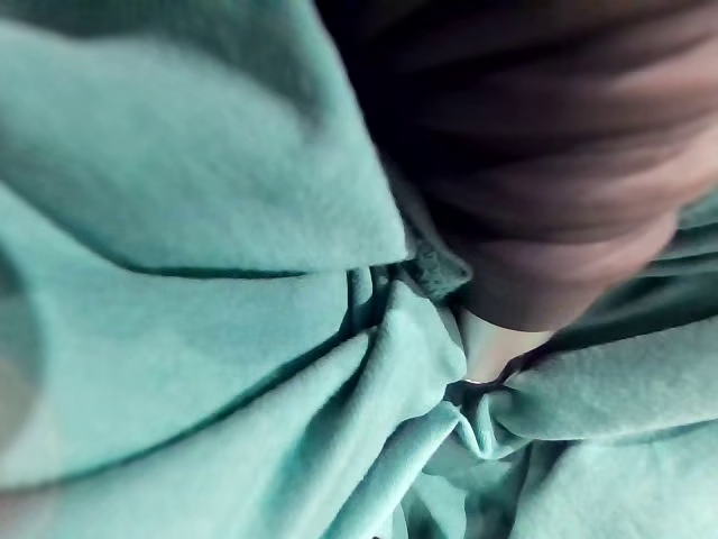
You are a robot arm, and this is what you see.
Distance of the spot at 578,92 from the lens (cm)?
4.6
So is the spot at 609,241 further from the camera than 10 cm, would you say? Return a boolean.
False
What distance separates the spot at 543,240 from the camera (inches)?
2.5
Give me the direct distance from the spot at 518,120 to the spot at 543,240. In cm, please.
2.4
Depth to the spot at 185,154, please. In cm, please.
5.0
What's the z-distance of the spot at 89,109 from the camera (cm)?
4.4
